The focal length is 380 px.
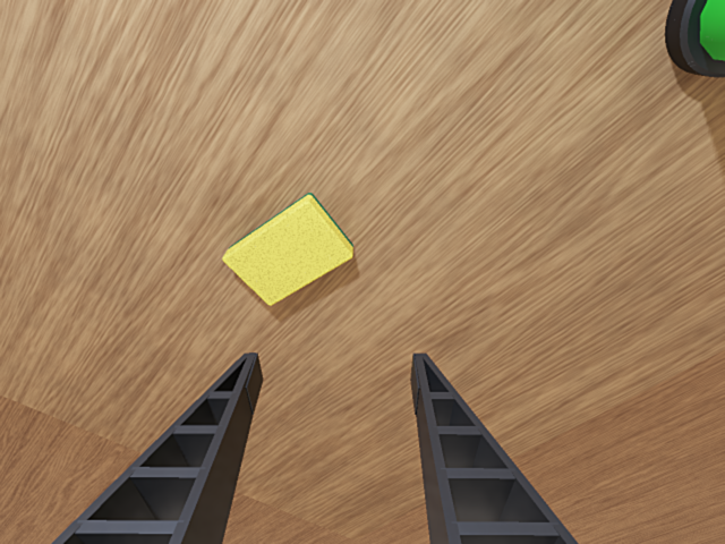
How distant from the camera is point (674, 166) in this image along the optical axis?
0.345m

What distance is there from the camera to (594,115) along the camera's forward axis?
32.2cm

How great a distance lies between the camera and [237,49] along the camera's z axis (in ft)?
0.984

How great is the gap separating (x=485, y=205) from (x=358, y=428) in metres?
0.372

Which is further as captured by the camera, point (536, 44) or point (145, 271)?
point (145, 271)

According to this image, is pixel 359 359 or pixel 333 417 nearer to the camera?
pixel 359 359

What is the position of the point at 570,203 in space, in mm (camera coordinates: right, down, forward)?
(198, -65, 366)

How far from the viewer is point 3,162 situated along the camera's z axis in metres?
0.352

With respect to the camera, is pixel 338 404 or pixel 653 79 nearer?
pixel 653 79

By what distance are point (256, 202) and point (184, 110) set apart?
0.096 m

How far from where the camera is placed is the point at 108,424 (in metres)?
0.564

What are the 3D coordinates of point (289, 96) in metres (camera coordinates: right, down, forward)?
(-0.061, -0.145, 0.318)

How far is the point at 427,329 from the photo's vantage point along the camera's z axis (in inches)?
17.89

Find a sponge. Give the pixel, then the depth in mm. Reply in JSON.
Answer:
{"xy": [289, 249], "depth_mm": 370}

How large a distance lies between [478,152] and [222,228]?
0.255 meters

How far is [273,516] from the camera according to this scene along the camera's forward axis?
88.62 inches

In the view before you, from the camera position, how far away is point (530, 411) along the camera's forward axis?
1.753 feet

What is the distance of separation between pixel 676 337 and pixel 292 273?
0.454 metres
